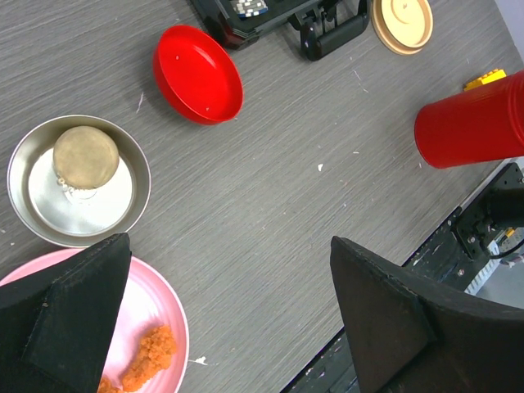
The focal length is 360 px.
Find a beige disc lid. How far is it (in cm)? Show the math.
Position in the image: (86, 153)
Endpoints: (53, 158), (119, 158)
Span in pixels = 119 - 53 = 66 px
Real span ~ 5.8 cm
Distance = focal length * real span / span in pixels = 360 * 5.8 / 66 = 31.6 cm
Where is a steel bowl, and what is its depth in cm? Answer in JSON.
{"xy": [72, 219], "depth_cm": 34.7}
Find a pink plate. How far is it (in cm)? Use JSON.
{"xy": [151, 309], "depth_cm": 36.8}
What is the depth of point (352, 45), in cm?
50.7
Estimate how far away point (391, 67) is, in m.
0.534
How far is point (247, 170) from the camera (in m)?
0.430
